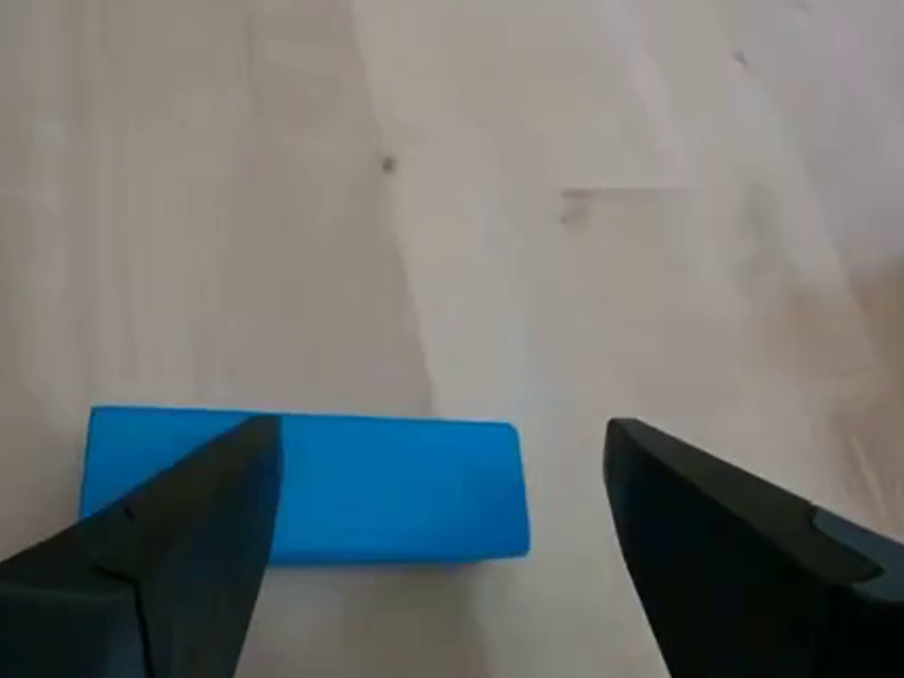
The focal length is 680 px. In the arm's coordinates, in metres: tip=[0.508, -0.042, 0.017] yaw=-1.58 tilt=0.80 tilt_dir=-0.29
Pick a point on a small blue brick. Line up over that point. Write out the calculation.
Small blue brick: pixel (331, 496)
Going straight down, the gripper lands at: (430, 452)
Offset right in the picture ≈ -0.017 m
Offset up in the picture ≈ -0.008 m
Picture right, in the arm's axes = (cos(yaw), sin(yaw)) = (cos(-1.58), sin(-1.58)) = (-0.009, -1.000)
Picture up, in the arm's axes = (-sin(yaw), cos(yaw)) = (1.000, -0.009)
Move = offset right × picture right + offset up × picture up = -0.017 × (-0.009, -1.000) + (-0.008) × (1.000, -0.009) = (-0.008, 0.017) m
Target = tip + move = (0.508, -0.042) + (-0.008, 0.017) = (0.500, -0.025) m
Distance to move = √((-0.008)² + 0.017²) = 0.019 m
Already lined up (within 0.02 m)? 0.019 < 0.02, so yes
